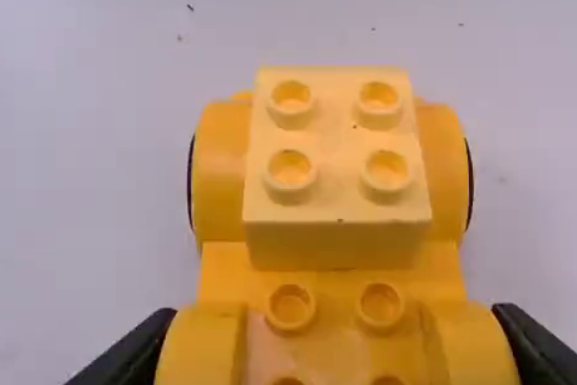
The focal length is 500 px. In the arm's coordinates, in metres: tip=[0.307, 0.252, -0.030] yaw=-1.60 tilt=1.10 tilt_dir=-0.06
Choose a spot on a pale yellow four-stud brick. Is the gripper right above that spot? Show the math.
Pale yellow four-stud brick: pixel (335, 142)
Where the gripper would land: (342, 335)
Gap right in the picture ≈ -0.003 m
Gap up in the picture ≈ 0.025 m
Picture right, in the arm's axes = (cos(yaw), sin(yaw)) = (cos(-1.60), sin(-1.60)) = (-0.029, -1.000)
Picture up, in the arm's axes = (-sin(yaw), cos(yaw)) = (1.000, -0.029)
Move = gap right × picture right + gap up × picture up = -0.003 × (-0.029, -1.000) + 0.025 × (1.000, -0.029) = (0.025, 0.002) m
New position = tip + move = (0.307, 0.252) + (0.025, 0.002) = (0.332, 0.254) m
Length of the move = √(0.025² + 0.002²) = 0.025 m
Lined up (within 0.02 m)? 0.025 ≥ 0.02, so no
